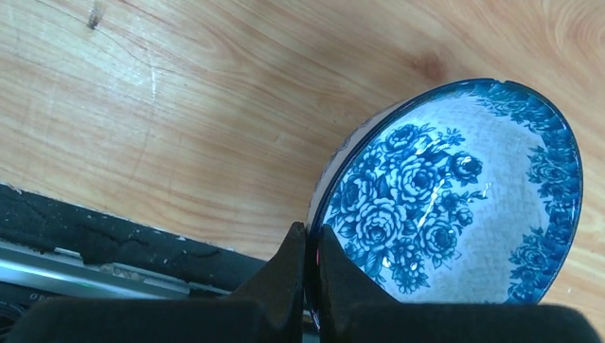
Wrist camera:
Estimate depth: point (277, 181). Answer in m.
about 0.188 meters
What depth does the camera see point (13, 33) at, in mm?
about 149 millimeters
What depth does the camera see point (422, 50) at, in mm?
about 181 millimeters
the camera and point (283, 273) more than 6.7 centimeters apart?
yes
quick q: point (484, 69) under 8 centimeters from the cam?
no
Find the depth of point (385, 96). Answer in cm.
about 18.5 centimeters
